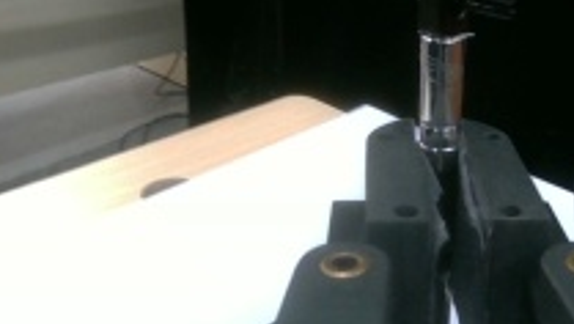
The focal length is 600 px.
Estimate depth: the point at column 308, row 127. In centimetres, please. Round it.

Maybe 65 centimetres.

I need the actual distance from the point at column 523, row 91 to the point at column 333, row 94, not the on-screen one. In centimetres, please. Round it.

Around 51 centimetres, point to point.

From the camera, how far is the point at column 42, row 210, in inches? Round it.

It's roughly 20 inches from the lens.

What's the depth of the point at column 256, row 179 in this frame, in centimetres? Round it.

About 52 centimetres from the camera.

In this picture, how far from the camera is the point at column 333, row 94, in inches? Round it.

59 inches.

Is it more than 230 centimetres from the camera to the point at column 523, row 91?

no

